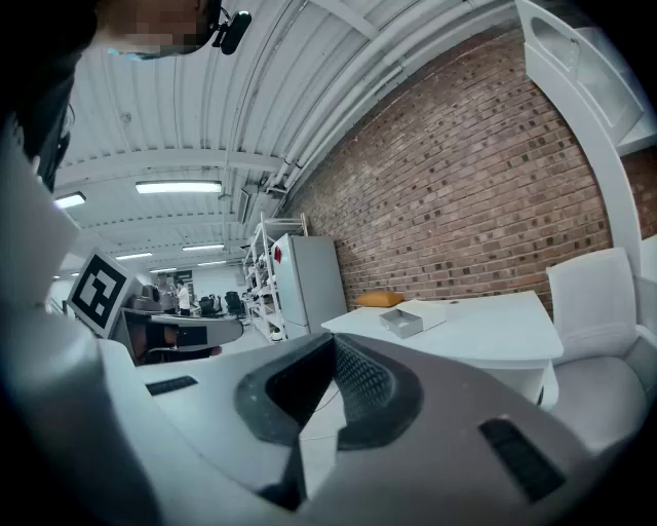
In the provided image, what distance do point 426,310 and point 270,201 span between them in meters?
2.833

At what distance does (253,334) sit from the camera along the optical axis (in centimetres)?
326.9

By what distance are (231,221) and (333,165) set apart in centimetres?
301.9

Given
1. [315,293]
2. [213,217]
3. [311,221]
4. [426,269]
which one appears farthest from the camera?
[213,217]

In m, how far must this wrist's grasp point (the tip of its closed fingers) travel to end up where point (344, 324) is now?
0.961

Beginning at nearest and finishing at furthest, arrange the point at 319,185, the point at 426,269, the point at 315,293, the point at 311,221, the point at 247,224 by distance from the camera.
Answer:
the point at 426,269 < the point at 315,293 < the point at 319,185 < the point at 311,221 < the point at 247,224

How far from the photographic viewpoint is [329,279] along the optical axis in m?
1.567

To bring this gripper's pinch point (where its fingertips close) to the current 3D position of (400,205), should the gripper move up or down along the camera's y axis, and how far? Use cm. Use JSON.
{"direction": "up", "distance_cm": 47.2}

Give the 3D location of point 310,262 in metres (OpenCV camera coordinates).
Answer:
(-0.201, 0.022, 1.471)

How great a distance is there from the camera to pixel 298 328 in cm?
139.1

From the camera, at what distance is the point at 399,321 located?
79.1 cm

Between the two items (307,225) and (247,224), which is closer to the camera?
(307,225)

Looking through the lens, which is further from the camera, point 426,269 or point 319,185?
point 319,185

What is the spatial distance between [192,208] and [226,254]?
216.2 centimetres

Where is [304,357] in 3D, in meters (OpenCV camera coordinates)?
(-0.015, 0.052, 0.075)

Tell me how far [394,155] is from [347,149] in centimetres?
62.1

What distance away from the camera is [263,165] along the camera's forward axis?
1893 millimetres

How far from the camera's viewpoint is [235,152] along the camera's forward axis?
166.3cm

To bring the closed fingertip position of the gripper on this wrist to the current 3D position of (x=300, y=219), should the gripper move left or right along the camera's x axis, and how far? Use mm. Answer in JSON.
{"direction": "left", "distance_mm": 444}

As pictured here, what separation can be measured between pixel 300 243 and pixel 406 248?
3.037ft

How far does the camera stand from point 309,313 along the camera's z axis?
4.444ft

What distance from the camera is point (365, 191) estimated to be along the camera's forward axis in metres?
1.350

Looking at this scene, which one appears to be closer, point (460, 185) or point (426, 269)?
point (460, 185)

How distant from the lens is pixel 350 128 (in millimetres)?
1374

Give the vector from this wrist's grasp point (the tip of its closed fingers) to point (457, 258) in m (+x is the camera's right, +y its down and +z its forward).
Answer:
(0.806, -0.064, 0.722)

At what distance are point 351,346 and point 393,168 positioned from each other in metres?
1.367

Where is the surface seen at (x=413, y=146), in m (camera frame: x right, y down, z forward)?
(0.610, -0.851, 0.928)
